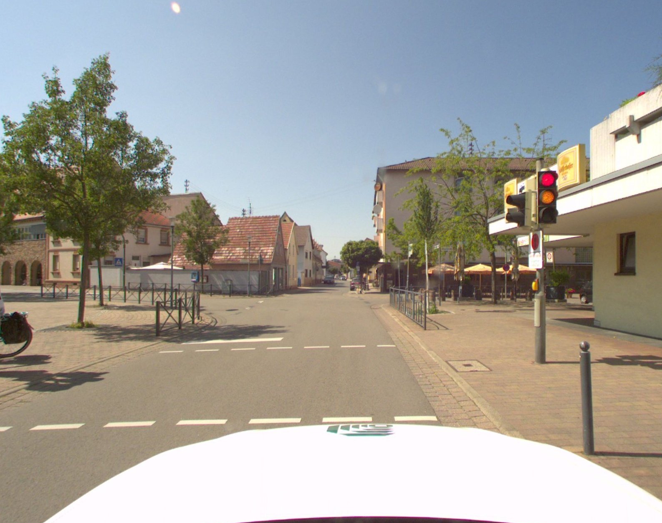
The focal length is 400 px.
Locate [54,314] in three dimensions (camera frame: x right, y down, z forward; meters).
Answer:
(-11.29, 2.17, 17.25)

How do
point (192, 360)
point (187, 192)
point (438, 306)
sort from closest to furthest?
point (192, 360)
point (438, 306)
point (187, 192)

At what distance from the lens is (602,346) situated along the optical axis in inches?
289

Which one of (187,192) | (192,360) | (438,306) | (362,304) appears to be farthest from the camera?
(187,192)

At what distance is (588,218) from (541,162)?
4.27 m

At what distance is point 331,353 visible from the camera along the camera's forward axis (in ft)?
25.1

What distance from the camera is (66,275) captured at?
43.1 metres

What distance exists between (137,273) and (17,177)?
95.6 ft

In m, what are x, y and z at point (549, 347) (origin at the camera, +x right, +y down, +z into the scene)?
(4.14, 1.60, 7.41)

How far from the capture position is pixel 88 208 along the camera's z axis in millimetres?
11879

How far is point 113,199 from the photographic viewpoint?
11.1 metres

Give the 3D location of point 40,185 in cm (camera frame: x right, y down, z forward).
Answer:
(-742, -191, 1089)

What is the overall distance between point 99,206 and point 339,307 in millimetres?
11896

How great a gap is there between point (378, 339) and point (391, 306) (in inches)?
433

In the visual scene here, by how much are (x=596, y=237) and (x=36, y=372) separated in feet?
41.2

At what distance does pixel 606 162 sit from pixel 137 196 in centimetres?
1225

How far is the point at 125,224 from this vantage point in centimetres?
1316

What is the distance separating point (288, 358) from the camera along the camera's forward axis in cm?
736

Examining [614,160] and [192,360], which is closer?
[192,360]

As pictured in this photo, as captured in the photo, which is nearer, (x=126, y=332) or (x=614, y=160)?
(x=614, y=160)

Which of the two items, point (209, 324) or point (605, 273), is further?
point (209, 324)

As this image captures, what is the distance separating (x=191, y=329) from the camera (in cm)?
1236

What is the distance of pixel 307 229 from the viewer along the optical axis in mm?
61393
